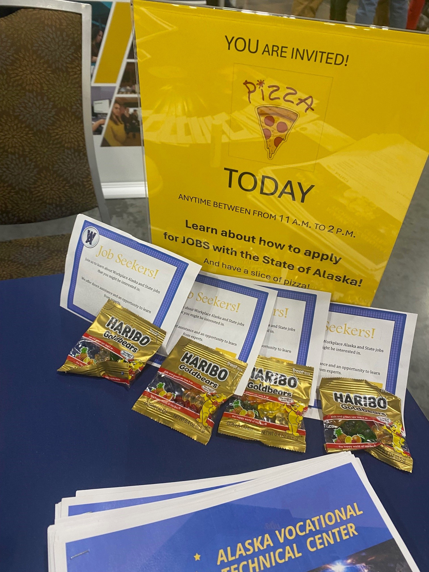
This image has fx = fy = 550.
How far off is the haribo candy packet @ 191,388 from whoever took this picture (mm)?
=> around 459 mm
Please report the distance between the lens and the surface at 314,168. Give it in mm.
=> around 430 mm
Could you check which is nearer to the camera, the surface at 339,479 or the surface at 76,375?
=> the surface at 339,479
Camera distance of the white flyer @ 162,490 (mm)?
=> around 399 mm
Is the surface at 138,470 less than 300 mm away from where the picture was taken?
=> no
